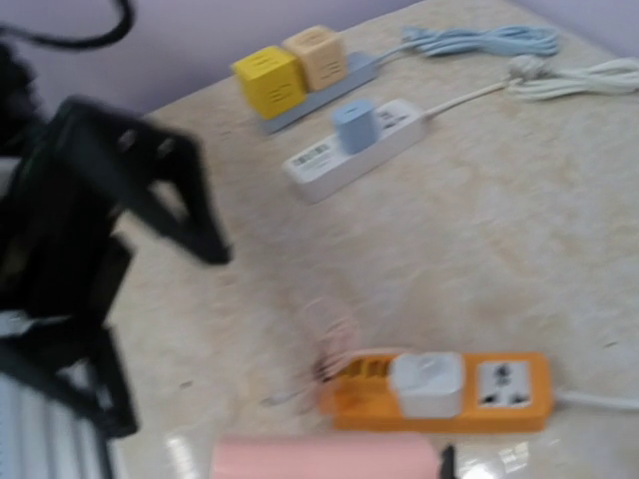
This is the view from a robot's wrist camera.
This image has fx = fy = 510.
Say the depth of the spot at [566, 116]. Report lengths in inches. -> 20.9 in
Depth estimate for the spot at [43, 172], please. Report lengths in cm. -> 19.2 cm
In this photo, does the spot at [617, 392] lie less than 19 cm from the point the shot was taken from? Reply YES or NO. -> NO
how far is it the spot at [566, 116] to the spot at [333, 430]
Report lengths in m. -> 0.424 m
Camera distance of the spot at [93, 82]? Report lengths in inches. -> 28.5 in
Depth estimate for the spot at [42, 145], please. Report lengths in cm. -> 19.2 cm
